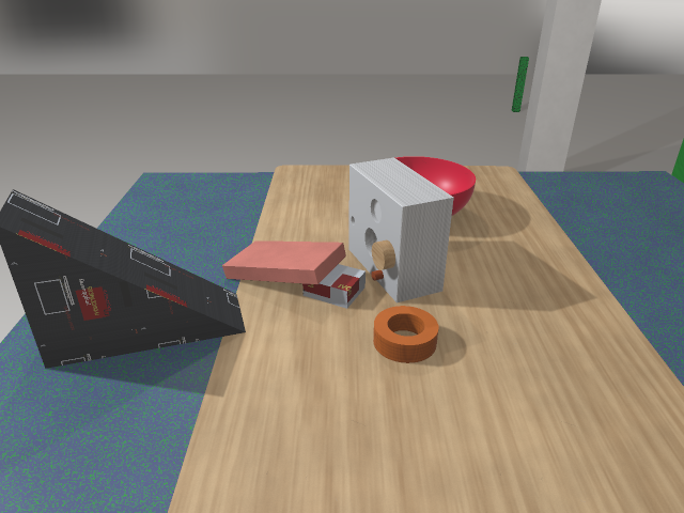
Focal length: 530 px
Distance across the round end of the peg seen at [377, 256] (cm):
2.7
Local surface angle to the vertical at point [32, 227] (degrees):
51
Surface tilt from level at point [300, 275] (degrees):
89
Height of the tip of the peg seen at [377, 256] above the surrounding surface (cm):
1.2
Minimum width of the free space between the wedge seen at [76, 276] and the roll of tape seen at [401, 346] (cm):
11.4
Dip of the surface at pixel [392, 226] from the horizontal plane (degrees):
90
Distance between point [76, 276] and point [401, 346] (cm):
25.8
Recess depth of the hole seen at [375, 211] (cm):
0.4
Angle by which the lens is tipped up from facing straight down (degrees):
60
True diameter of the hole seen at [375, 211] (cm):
2.4
